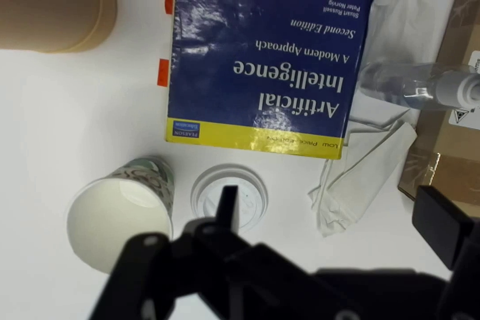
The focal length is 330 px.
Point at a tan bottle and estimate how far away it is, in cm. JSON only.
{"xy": [45, 26], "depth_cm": 22.3}
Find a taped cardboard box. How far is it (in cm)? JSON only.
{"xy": [478, 148], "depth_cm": 36.1}
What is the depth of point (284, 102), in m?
0.321
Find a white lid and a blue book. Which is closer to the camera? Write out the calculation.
White lid: at (225, 174), depth ≈ 37.6 cm
Blue book: at (266, 57), depth ≈ 30.6 cm
Compare the depths: 30.6 < 37.6
Answer: blue book
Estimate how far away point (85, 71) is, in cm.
33.0
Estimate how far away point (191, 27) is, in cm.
28.9
